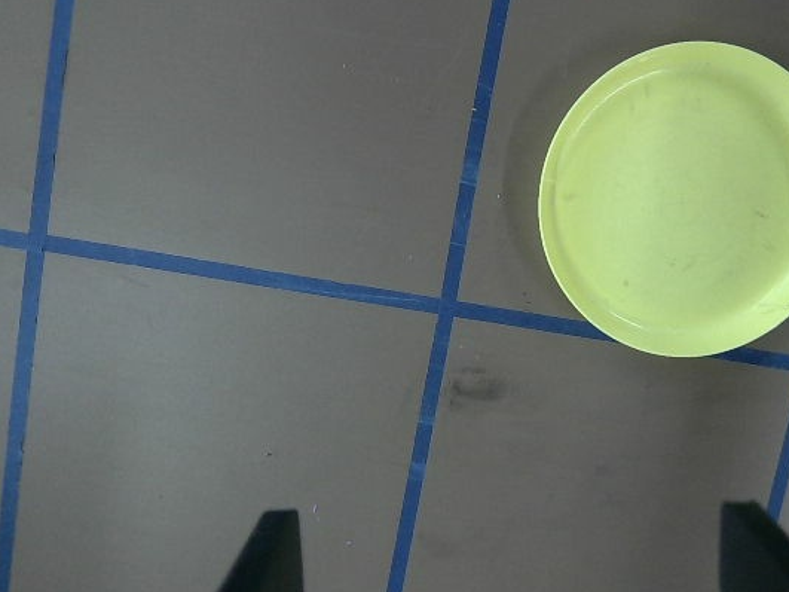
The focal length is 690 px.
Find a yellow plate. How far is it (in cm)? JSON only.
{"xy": [693, 183], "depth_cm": 41.8}
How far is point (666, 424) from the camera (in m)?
0.44
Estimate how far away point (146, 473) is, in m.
0.42
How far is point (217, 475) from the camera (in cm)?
42.7
